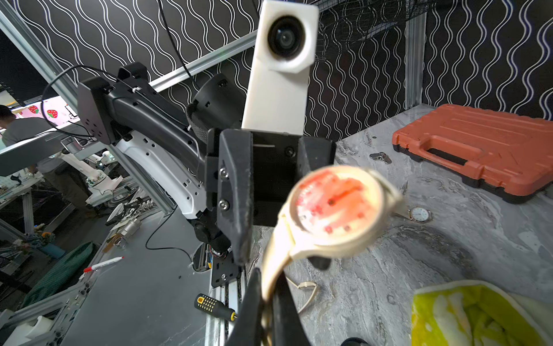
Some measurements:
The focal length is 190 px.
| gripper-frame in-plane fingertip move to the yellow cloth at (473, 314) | right by 277 mm, then down by 193 mm |
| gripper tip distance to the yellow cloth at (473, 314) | 350 mm |
